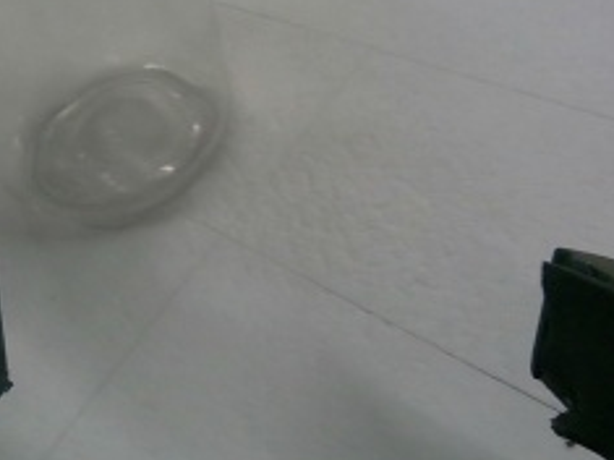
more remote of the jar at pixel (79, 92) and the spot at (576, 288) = The jar at pixel (79, 92)
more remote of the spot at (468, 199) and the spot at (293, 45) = The spot at (293, 45)
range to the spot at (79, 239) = 17 centimetres
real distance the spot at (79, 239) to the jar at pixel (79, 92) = 7 centimetres
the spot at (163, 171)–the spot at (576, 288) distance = 13 centimetres
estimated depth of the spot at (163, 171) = 19 centimetres
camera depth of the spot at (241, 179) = 18 centimetres
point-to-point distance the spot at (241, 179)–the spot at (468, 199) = 7 centimetres
